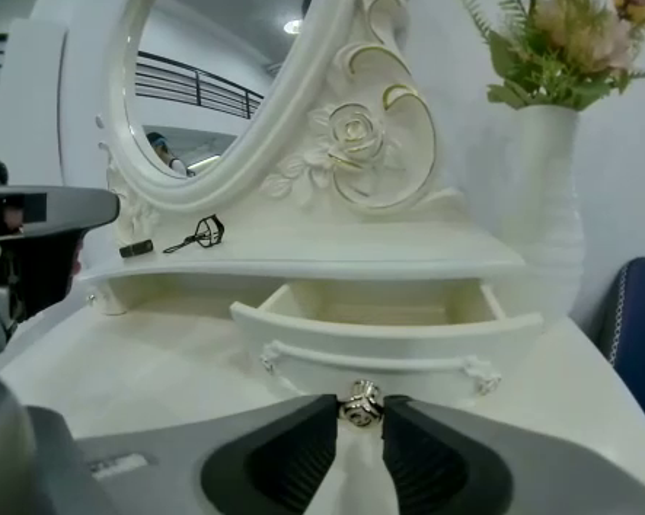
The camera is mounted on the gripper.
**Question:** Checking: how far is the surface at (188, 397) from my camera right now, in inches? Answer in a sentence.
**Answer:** The depth of the surface at (188, 397) is 6.7in.

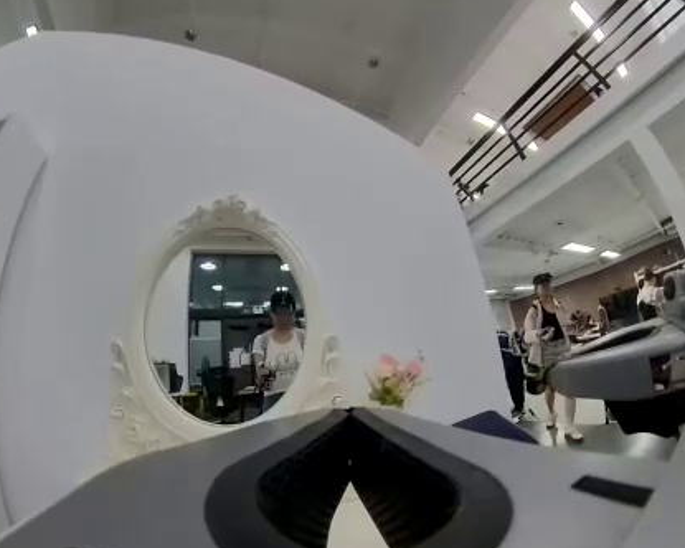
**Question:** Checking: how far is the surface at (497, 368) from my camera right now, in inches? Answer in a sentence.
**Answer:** The depth of the surface at (497, 368) is 35.4in.

